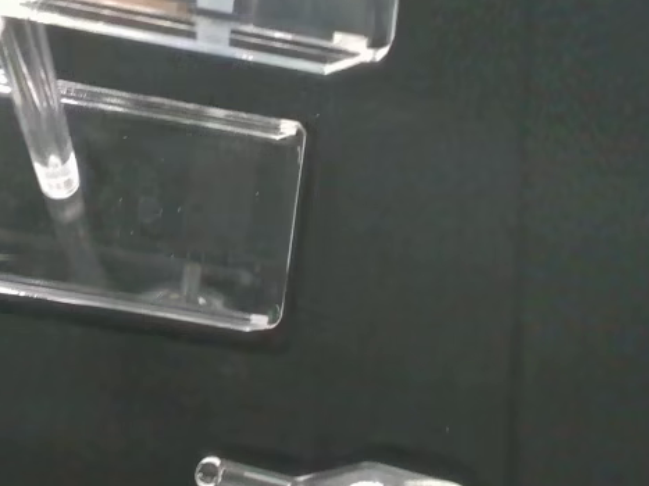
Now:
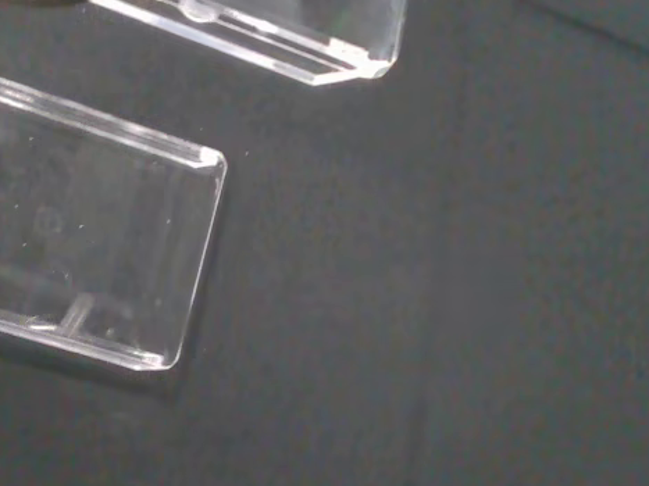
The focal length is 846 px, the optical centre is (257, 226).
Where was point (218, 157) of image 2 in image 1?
[297, 127]
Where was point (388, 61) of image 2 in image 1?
[385, 44]
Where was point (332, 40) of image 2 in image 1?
[335, 34]
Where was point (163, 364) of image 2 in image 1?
[269, 323]
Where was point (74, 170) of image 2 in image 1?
[167, 158]
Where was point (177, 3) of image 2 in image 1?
[194, 27]
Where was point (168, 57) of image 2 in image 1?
hidden
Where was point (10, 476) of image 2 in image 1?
[148, 433]
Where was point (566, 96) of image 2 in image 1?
[645, 7]
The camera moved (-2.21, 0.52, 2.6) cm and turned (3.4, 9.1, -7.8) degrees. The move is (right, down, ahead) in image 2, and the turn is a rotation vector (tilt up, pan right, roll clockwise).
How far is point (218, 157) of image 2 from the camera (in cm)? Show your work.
Match in image 1: (297, 127)
Lens distortion: small
Corrected for the turn = (297, 127) rotated by (-3.4, -9.1, 7.8) degrees = (172, 174)
Shift in x = 172 − 218 = -46 px
Pixels from centre = 172 − 257 = -85 px
Depth = (focal length × move right − pixels from centre × move ahead) ÷ shift = (846 × (-2.21) − (-85) × 2.6) ÷ (-46) = (-1869.66 − (-221)) ÷ (-46) = -1648.66 ÷ (-46) = 35.8 cm
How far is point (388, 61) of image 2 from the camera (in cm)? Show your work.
Match in image 1: (385, 44)
Lens distortion: small
Corrected for the turn = (385, 44) rotated by (-3.4, -9.1, 7.8) degrees = (269, 107)
Shift in x = 269 − 388 = -119 px
Pixels from centre = 269 − 257 = 12 px
Depth = (focal length × move right − pixels from centre × move ahead) ÷ shift = (846 × (-2.21) − 12 × 2.6) ÷ (-119) = (-1869.66 − 31.2) ÷ (-119) = -1900.86 ÷ (-119) = 16.0 cm
